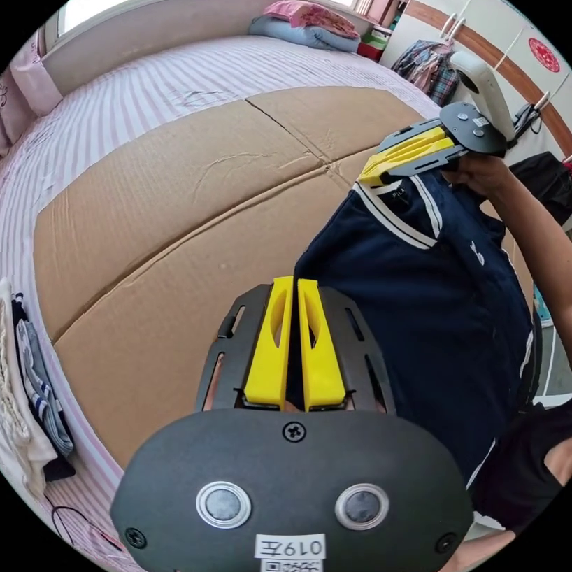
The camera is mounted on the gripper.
**Question:** Measure how far the point at 353,124 and the point at 393,423 are from each other.
1) 22.4 inches 2) 10.9 inches 3) 5.3 inches
**Answer:** 1

**Question:** How far into the scene is the point at 185,245, counting from the camera?
1) 6.2 inches 2) 13.6 inches 3) 9.2 inches 4) 20.0 inches
**Answer:** 3

**Question:** Find which of the point at 393,423 and the point at 296,214 lies farther from the camera.
1) the point at 296,214 2) the point at 393,423
**Answer:** 1

**Question:** Range to the point at 294,171?
1) 11.6 inches 2) 7.0 inches 3) 4.3 inches
**Answer:** 1

**Question:** Which one's nearer, the point at 353,124 or the point at 147,195?
1) the point at 147,195 2) the point at 353,124
**Answer:** 1

**Question:** Can you tell how far the point at 194,359 is from the camera?
1) 5.0 inches 2) 8.0 inches
**Answer:** 2

**Question:** If I drew a straight line from the point at 147,195 to the point at 294,171, how long would it be?
1) 5.1 inches 2) 9.5 inches
**Answer:** 2

**Question:** How far apart, point to point, are the point at 194,359 and the point at 296,214?
1) 9.2 inches 2) 56.1 inches 3) 16.9 inches 4) 30.8 inches
**Answer:** 1

